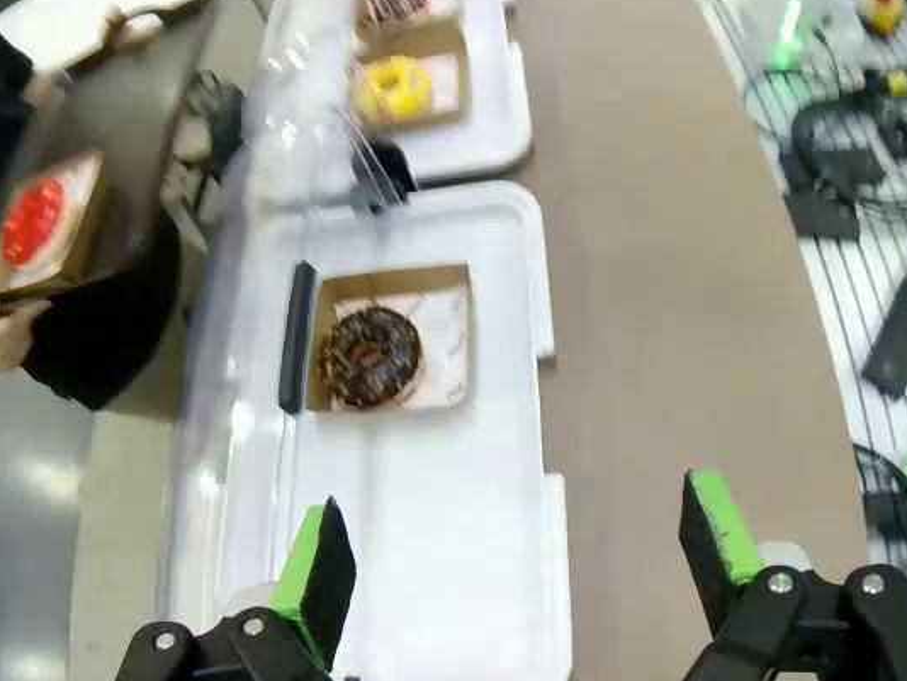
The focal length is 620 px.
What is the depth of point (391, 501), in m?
0.48
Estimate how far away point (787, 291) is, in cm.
49.6
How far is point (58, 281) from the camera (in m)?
0.44
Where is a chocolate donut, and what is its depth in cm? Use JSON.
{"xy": [369, 355], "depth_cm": 52.1}
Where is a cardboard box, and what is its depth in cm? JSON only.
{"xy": [430, 296], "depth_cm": 55.9}
